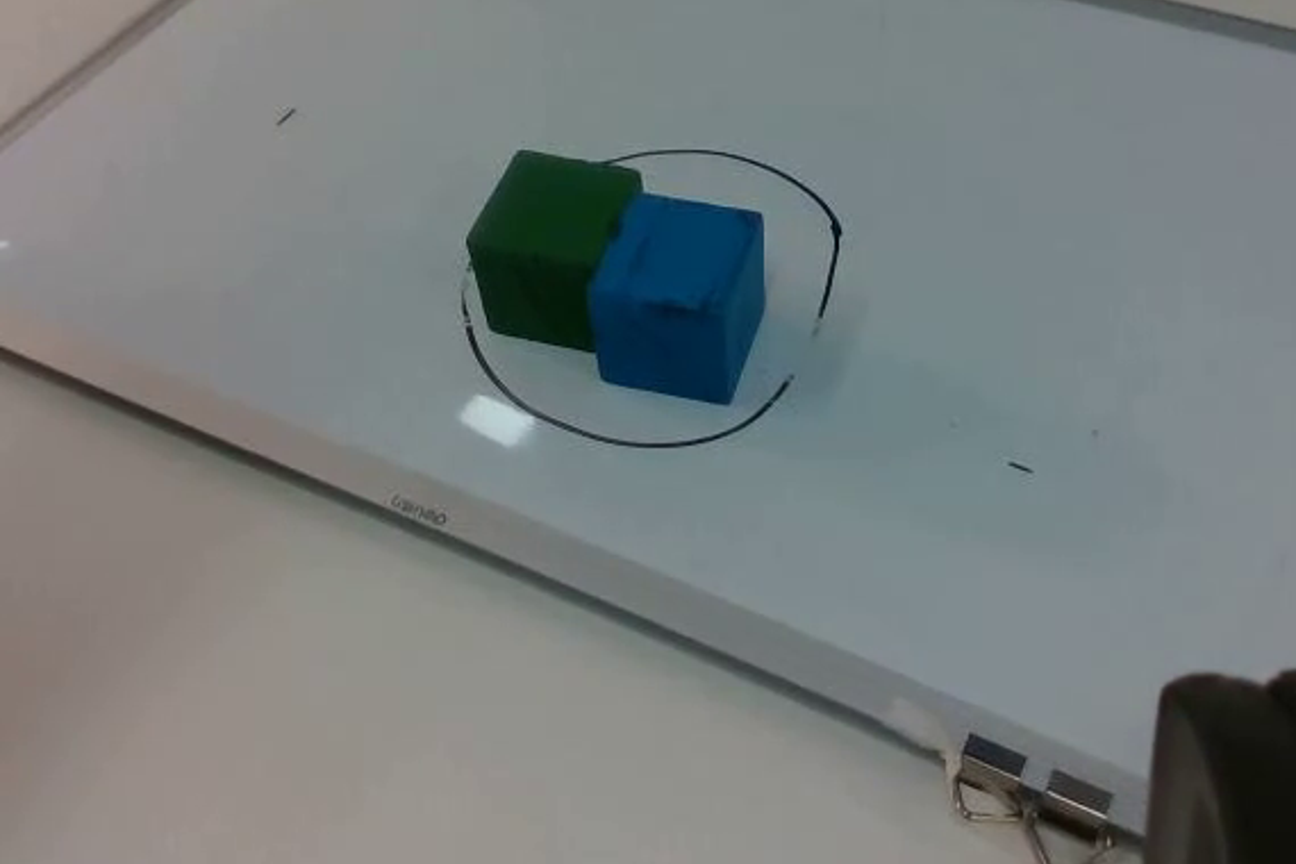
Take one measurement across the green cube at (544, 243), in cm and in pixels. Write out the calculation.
True size ≈ 6.7 cm
Edge pixels: (517, 336), (570, 160)
Size in pixels = √((570 − 517)² + (336 − 160)²) = 184 px
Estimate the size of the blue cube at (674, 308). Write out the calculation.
True size ≈ 6.8 cm
Edge pixels: (659, 392), (694, 202)
Size in pixels = √((694 − 659)² + (392 − 202)²) = 193 px
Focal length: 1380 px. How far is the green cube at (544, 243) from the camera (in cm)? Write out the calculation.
Distance from the camera = focal length × true size / size in pixels = 1380 × 6.7 / 184 = 50.2 cm
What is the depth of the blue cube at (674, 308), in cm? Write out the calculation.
Distance from the camera = focal length × true size / size in pixels = 1380 × 6.8 / 193 = 48.6 cm
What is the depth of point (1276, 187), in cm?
54.9
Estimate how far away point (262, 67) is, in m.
0.634
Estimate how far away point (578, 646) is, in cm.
43.3
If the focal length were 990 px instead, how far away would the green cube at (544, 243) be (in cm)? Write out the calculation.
Distance from the camera = focal length × true size / size in pixels = 990 × 6.7 / 184 = 36.0 cm
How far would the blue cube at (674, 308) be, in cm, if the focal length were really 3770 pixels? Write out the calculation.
Distance from the camera = focal length × true size / size in pixels = 3770 × 6.8 / 193 = 132.8 cm
